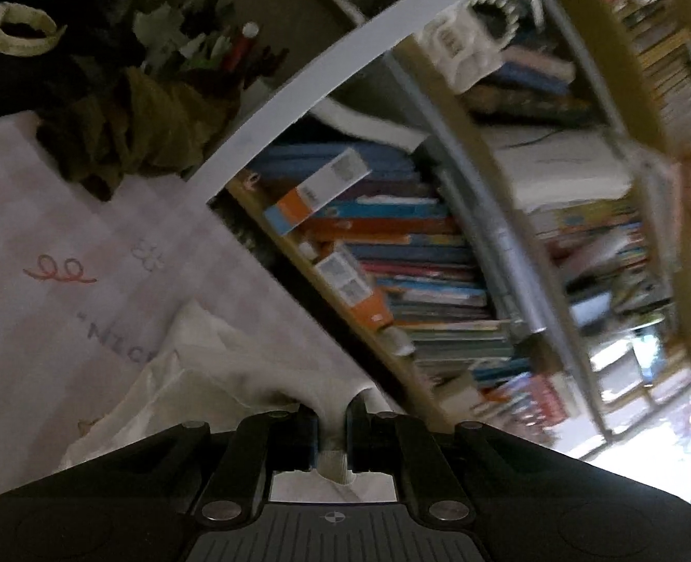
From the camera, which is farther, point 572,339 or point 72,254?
point 572,339

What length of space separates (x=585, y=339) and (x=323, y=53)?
0.591 meters

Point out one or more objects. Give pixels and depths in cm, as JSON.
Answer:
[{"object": "pink patterned counter", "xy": [24, 235], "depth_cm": 21.3}]

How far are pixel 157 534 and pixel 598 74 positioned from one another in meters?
0.694

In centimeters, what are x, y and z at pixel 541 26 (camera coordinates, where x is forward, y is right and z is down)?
(39.1, 26.5, -34.7)

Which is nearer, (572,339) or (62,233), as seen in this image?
(62,233)

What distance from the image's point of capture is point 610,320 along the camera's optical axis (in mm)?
550

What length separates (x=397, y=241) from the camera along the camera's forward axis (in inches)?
22.90

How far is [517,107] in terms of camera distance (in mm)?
470

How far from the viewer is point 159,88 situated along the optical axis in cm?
30.5

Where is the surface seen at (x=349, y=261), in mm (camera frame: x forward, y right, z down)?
(559, 5, -29)

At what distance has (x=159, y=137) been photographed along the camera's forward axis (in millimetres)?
329

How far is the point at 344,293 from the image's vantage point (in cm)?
56.1

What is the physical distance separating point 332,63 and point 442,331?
1.540 ft

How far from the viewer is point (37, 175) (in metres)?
0.245

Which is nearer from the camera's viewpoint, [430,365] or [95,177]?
[95,177]

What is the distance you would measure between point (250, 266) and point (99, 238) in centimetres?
21.6

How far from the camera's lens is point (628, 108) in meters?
0.433
